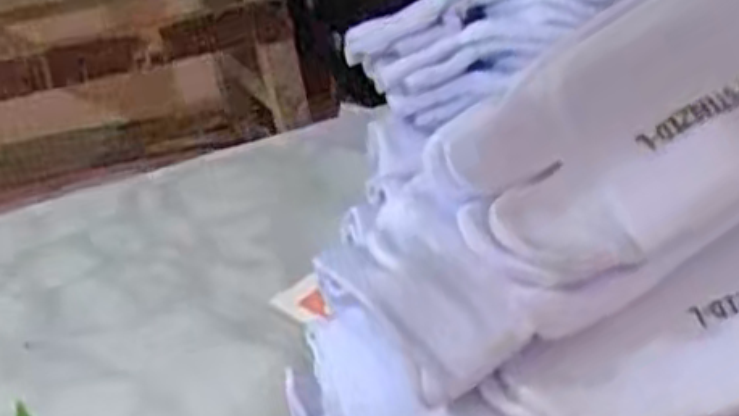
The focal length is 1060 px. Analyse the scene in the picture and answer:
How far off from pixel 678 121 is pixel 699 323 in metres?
0.07

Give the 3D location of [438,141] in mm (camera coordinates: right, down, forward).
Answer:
(21, -21, 328)

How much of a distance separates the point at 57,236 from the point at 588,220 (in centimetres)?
37.3

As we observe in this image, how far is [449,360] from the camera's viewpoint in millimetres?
299

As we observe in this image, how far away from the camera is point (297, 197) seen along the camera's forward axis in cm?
61.5

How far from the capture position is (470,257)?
0.31 m

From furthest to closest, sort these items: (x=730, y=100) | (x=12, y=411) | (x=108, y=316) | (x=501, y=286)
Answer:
(x=108, y=316) > (x=12, y=411) > (x=730, y=100) > (x=501, y=286)

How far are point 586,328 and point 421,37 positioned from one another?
12.2cm

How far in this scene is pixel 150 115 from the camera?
1762 millimetres

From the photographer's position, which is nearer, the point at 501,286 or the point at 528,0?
the point at 501,286

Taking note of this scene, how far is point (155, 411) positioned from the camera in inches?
19.05

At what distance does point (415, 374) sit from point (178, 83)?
1.44 m

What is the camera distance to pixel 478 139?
0.32 meters

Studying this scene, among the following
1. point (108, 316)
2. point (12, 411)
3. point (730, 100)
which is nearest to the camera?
point (730, 100)

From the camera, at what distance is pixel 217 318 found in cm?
53.0

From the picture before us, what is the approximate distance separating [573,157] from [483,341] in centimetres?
6.9

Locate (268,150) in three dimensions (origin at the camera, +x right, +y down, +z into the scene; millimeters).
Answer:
(-63, -36, 674)

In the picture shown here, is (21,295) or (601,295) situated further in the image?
(21,295)

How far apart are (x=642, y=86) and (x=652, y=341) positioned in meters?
0.08

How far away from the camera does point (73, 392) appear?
1.630 feet

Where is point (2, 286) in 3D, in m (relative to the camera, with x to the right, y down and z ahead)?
(-0.191, 0.041, 0.570)

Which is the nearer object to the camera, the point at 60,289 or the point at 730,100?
the point at 730,100

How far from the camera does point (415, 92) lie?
1.181 ft
